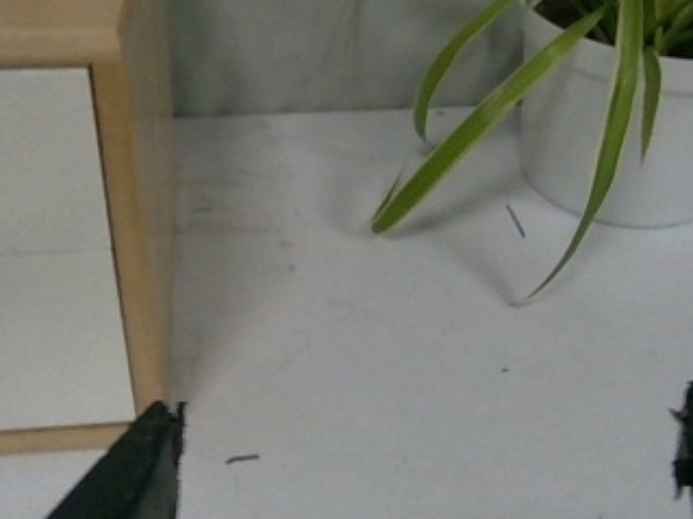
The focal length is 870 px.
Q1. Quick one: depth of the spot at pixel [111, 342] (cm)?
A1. Roughly 37.2 centimeters.

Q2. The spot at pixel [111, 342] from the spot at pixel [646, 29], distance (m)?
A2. Roughly 0.397 meters.

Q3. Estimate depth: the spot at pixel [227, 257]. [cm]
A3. Roughly 54.1 centimeters.

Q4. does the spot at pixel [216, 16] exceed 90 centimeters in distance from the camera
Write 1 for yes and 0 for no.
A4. 0

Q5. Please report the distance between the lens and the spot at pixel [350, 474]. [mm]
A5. Roughly 413 millimeters.

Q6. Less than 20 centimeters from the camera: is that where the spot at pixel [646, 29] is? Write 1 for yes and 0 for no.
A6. 0

